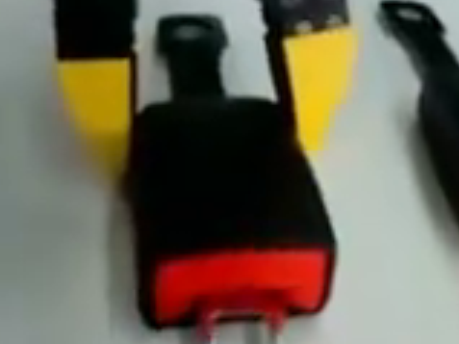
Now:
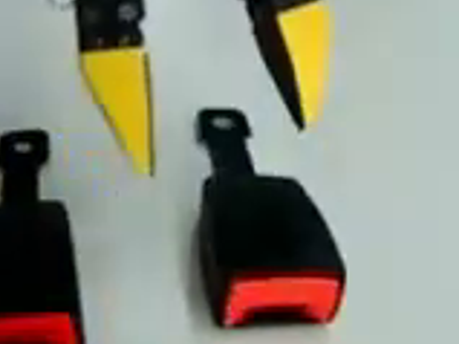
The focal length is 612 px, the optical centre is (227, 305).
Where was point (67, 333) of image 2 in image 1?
[318, 261]
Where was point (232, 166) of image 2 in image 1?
[439, 62]
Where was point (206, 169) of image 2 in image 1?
[408, 65]
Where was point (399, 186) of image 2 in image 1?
out of view
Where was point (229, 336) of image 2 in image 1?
out of view
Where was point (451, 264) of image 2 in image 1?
out of view
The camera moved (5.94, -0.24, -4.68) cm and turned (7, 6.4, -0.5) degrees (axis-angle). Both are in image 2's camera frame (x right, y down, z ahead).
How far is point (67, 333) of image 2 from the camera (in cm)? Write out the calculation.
Match in image 1: (318, 261)
Lens distortion: small
Corrected for the turn = (318, 261) rotated by (-7, -6.4, 0.5) degrees = (249, 337)
Parallax in x = 249 − 67 = 182 px
Pixels from centre = 249 − 227 = 22 px
Depth = (focal length × move right − pixels from centre × move ahead) / parallax = (612 × 5.94 − 22 × (-4.68)) / 182 = (3635.28 − (-102.96)) / 182 = 3738.24 / 182 = 20.5 cm
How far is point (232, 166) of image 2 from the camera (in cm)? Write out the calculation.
Match in image 1: (439, 62)
Lens distortion: too large to triangulate
Depth by eye ≈ 29.7 cm
